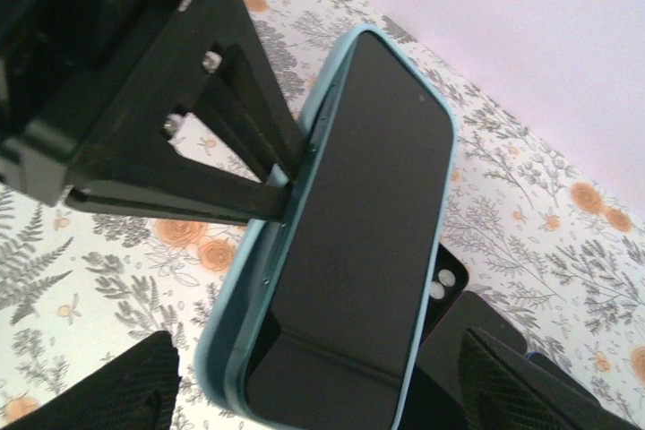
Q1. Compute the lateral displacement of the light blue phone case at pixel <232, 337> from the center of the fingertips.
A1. left: 2.6cm

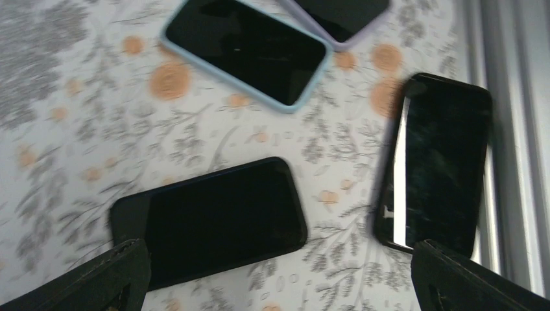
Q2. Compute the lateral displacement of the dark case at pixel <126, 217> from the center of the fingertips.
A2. left: 12.2cm

